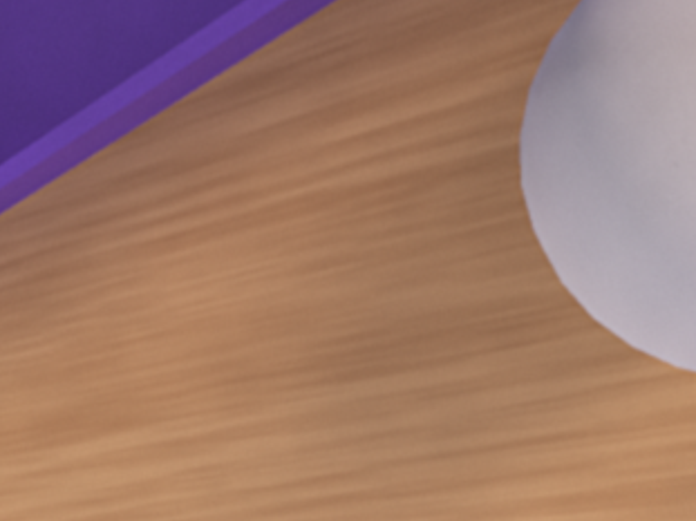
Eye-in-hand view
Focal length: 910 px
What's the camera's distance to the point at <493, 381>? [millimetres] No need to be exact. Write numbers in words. One hundred ninety-five millimetres.
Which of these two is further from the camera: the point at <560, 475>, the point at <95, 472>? The point at <95, 472>.
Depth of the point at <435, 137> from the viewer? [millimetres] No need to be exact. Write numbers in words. One hundred eighty millimetres.
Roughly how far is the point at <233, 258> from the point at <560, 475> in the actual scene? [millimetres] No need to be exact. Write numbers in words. Eighty-six millimetres.
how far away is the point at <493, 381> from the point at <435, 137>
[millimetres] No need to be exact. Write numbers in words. Fifty-four millimetres.
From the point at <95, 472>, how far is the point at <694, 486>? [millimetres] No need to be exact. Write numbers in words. One hundred forty-eight millimetres.
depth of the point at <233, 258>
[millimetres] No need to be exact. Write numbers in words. Two hundred four millimetres.
